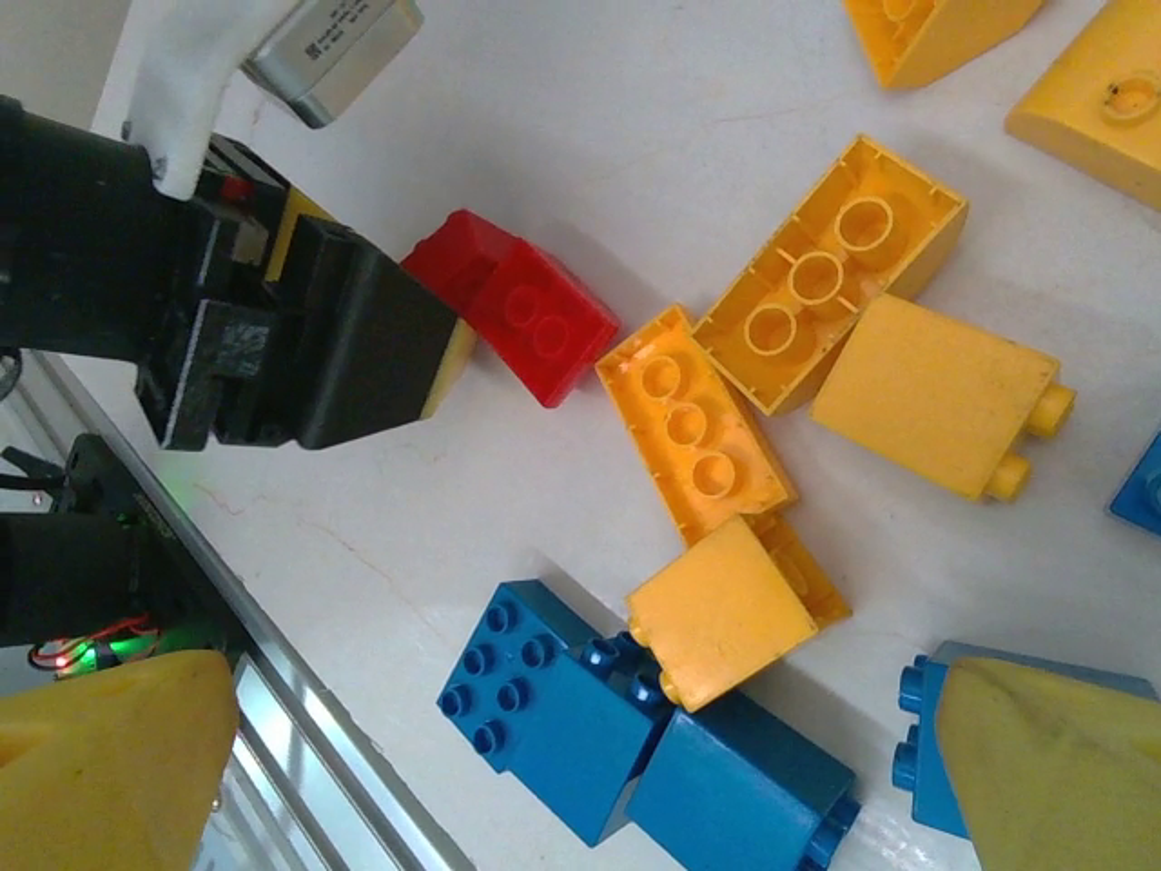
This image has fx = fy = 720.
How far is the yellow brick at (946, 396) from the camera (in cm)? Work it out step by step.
True size ≈ 3.8 cm
Edges: (848, 345), (1022, 435)
Size in the image = √((1022 - 848)² + (435 - 345)²) = 196 px
Depth = focal length × true size / size in the image = 720 × 3.8 / 196 = 14.0 cm
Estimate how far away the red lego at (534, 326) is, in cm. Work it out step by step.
True size ≈ 3.4 cm
Edges: (505, 361), (574, 279)
Size in the image = √((574 - 505)² + (361 - 279)²) = 107 px
Depth = focal length × true size / size in the image = 720 × 3.4 / 107 = 22.9 cm
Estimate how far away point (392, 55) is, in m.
0.183
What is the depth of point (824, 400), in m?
0.158
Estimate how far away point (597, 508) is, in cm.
22.5
